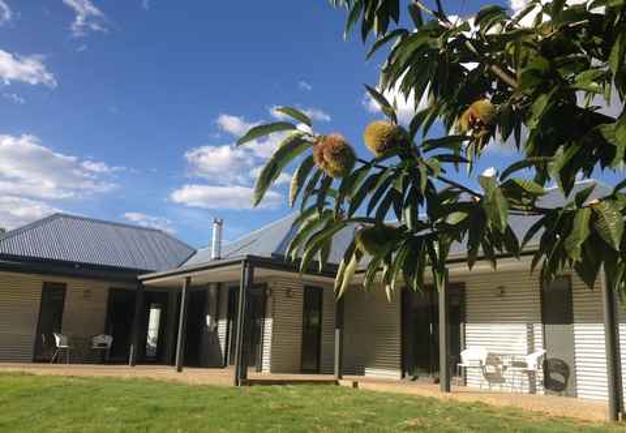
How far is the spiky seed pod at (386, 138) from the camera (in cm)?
152.1
